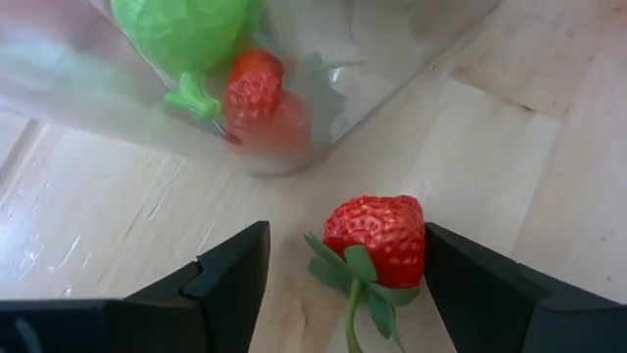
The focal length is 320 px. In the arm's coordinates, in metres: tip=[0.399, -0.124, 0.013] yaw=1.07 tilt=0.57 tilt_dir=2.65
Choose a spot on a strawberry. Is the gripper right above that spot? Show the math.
Strawberry: pixel (377, 240)
Where the gripper would land: (345, 234)
Error right in the image ≈ 0.007 m
Error up in the image ≈ -0.003 m
Image right, in the arm's axes = (cos(yaw), sin(yaw)) = (cos(1.07), sin(1.07)) = (0.480, 0.877)
Image up, in the arm's axes = (-sin(yaw), cos(yaw)) = (-0.877, 0.480)
Move = error right * image right + error up * image up = 0.007 * (0.480, 0.877) + (-0.003) * (-0.877, 0.480) = (0.006, 0.005) m
Target = tip + move = (0.399, -0.124) + (0.006, 0.005) = (0.405, -0.119) m
Length of the move = sqrt(0.006^2 + 0.005^2) = 0.008 m
Lined up (within 0.02 m)? 0.008 < 0.02, so yes
